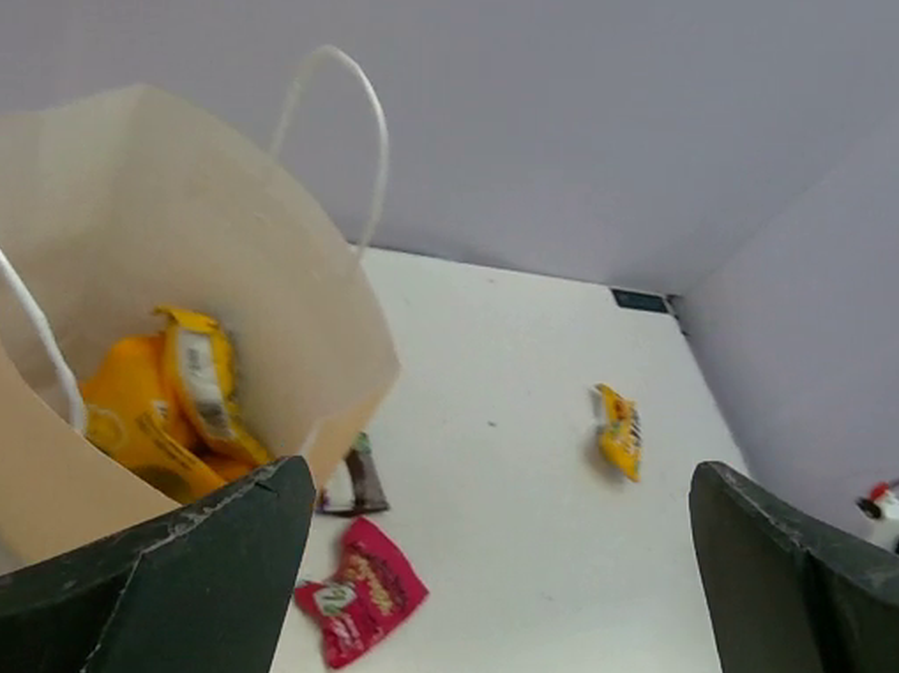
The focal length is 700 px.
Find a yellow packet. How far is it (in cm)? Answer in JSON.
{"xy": [200, 362], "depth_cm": 39.9}
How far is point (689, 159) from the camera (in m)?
0.790
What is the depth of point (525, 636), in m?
0.608
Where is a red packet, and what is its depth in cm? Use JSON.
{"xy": [377, 589], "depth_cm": 53.7}
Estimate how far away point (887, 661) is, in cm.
6.9
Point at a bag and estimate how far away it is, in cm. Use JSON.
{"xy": [124, 204], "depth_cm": 38.6}
